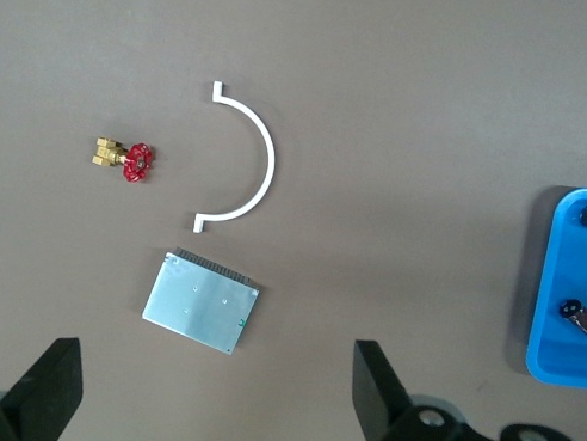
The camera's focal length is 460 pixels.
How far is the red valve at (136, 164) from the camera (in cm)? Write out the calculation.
Physical size ≈ 4.9 cm
Opposite edges: (128, 179), (146, 146)
Apparent size = √((146 − 128)² + (179 − 146)²) = 38 px
Distance = focal length × physical size ÷ apparent size = 460 × 4.9 ÷ 38 = 59.3 cm
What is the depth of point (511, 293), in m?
0.625
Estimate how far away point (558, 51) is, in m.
0.583
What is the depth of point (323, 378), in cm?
65.1
